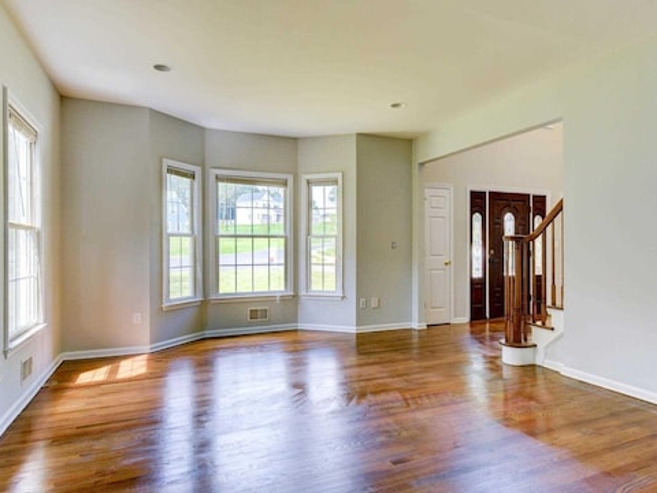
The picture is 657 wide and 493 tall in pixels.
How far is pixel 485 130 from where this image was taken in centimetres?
456

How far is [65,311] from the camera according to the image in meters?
4.53

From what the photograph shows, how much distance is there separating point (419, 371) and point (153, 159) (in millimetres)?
3569

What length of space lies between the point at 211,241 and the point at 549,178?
542 centimetres

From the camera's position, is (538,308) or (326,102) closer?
(326,102)

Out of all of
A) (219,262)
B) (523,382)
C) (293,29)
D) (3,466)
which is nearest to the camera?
(3,466)

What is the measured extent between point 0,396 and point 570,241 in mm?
4352

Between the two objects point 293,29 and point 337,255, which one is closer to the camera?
point 293,29

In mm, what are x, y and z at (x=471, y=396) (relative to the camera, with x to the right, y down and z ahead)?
(1101, 1149, 3274)

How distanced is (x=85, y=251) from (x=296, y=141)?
2.90 meters

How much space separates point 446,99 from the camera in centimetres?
435

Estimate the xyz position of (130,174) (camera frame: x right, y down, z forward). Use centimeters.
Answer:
(-208, -76, 474)

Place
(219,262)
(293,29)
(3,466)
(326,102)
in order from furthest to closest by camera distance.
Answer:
(219,262), (326,102), (293,29), (3,466)

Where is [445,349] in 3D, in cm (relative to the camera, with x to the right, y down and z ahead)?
(131, 115, 477)

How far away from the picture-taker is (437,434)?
262cm

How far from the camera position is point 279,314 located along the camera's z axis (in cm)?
595

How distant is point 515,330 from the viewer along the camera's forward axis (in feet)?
13.7

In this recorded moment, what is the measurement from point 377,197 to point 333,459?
3991mm

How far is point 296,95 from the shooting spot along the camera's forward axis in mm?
4297

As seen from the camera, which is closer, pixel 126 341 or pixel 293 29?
pixel 293 29

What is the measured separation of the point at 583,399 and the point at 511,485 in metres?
1.51

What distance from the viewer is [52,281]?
4.19m

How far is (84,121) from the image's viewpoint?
15.0ft
